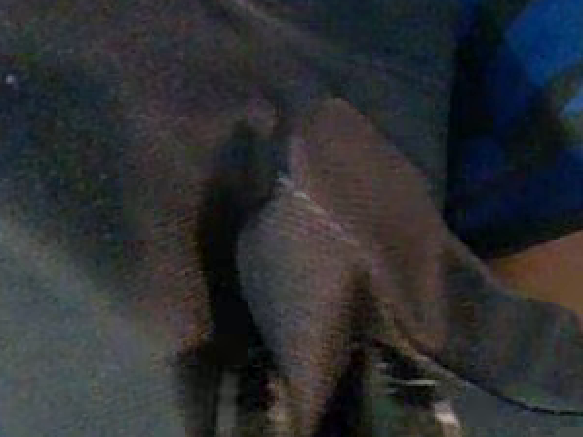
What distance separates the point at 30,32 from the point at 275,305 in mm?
53

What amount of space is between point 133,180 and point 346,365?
3.5 cm

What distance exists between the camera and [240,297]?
101 millimetres

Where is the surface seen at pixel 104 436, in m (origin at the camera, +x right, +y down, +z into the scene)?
(-0.027, 0.031, 0.111)

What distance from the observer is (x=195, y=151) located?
0.344 feet

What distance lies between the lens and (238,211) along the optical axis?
0.105 m

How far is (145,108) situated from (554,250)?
10.1cm

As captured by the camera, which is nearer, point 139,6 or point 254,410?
point 254,410

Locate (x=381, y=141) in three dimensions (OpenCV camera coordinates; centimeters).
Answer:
(1.4, -1.2, 12.5)

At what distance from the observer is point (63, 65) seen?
0.109 metres

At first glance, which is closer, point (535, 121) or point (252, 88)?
point (252, 88)

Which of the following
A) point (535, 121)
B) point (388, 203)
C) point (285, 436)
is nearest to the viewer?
point (285, 436)

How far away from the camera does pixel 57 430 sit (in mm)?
115

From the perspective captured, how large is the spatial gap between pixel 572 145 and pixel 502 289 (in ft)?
0.176

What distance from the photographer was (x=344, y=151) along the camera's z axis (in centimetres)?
11.5

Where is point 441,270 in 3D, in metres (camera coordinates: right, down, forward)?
(0.021, 0.007, 0.115)

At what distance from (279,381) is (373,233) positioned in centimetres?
2.5

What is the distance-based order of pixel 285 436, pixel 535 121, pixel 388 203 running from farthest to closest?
1. pixel 535 121
2. pixel 388 203
3. pixel 285 436

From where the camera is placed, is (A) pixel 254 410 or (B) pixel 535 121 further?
(B) pixel 535 121

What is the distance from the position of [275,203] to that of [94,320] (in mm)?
27

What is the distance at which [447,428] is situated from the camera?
8.3cm

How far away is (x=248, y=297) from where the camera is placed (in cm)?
10.0

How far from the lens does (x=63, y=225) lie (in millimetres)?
96
